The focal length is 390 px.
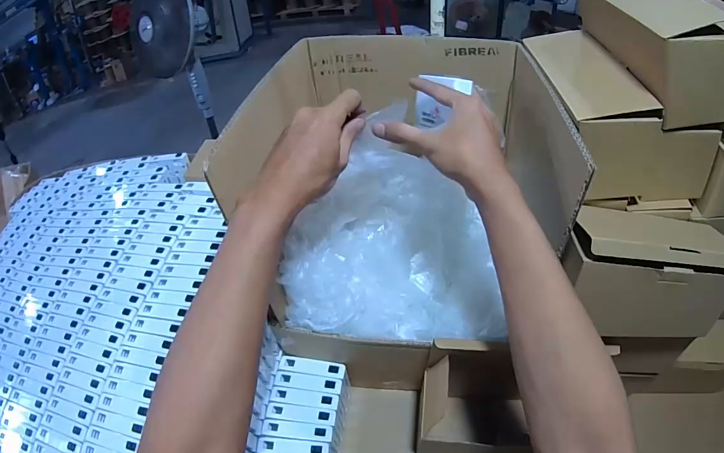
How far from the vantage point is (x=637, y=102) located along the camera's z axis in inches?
10.94

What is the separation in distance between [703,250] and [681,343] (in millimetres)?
202

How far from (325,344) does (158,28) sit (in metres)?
1.351

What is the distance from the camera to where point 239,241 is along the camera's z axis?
295 millimetres

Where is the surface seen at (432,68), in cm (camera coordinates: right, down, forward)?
(9.3, -21.4, 49.1)

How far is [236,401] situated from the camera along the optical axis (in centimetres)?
25.6

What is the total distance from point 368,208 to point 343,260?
0.336 feet

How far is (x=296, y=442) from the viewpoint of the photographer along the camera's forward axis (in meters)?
0.396

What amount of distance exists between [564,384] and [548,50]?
1.200 ft

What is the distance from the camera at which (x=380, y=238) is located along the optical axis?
484mm

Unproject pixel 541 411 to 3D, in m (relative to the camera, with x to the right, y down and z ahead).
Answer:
(0.136, 0.136, 0.248)

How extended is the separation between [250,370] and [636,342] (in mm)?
451

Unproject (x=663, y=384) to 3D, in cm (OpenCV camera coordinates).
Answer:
(44.3, 21.9, 41.4)

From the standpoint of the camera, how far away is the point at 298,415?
423 mm

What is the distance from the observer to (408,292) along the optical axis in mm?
483

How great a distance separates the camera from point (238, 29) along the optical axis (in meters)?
4.050

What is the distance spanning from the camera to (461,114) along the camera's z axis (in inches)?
13.30
